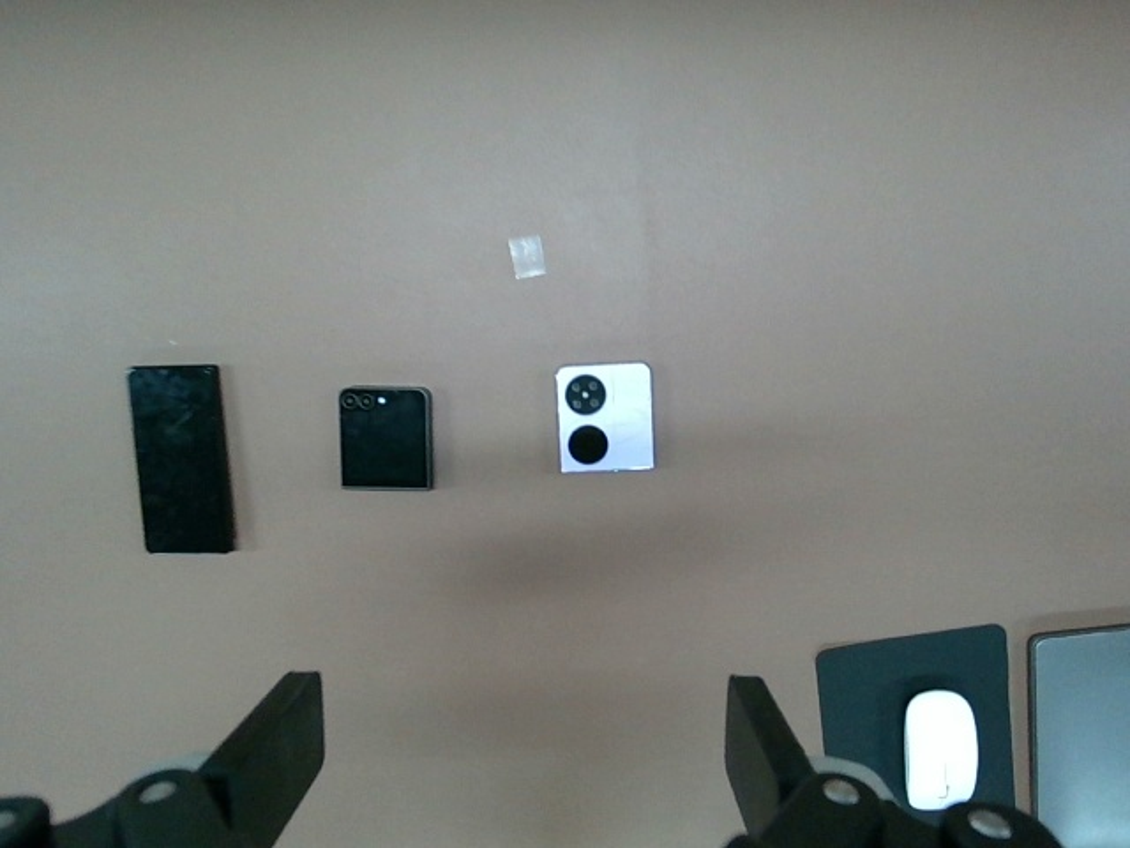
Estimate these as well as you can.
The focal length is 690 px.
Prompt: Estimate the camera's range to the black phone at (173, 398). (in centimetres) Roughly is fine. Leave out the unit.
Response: 54

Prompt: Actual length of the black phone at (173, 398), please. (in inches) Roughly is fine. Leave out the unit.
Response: 6

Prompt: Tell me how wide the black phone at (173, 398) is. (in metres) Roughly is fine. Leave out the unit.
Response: 0.08

